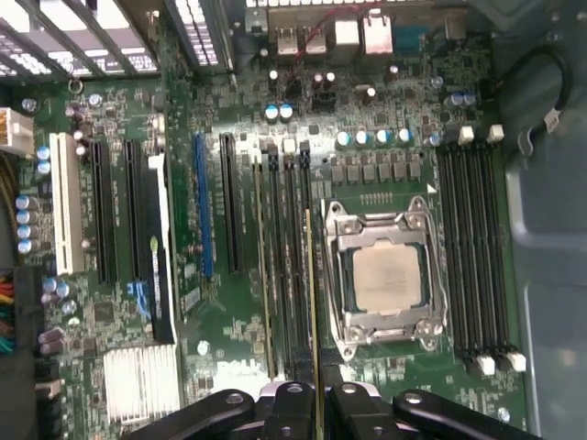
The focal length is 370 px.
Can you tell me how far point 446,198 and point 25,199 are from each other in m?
0.269

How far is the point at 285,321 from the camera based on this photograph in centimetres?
23.6

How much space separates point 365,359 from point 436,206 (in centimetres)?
11.3

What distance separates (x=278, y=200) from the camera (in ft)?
0.780

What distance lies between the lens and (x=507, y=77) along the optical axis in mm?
231

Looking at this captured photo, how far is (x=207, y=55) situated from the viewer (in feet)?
0.713

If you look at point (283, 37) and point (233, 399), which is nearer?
point (233, 399)

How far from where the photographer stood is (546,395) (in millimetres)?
230

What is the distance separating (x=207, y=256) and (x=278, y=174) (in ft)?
0.228

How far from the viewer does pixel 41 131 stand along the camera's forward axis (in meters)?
0.233

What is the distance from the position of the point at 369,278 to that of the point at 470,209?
0.281 feet

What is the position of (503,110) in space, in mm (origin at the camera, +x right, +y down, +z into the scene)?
(144, -79, 246)

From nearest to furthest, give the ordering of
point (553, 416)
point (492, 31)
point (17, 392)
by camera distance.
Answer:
point (17, 392), point (553, 416), point (492, 31)

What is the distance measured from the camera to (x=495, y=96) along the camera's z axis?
0.821 feet

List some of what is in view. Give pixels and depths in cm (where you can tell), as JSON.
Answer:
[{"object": "CPU socket", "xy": [385, 280], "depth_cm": 23.5}, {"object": "ram", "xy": [312, 303]}]

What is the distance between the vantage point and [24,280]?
21.2cm

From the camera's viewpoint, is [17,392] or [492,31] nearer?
[17,392]

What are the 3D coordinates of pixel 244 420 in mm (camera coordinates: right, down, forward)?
(-14, 56, 103)
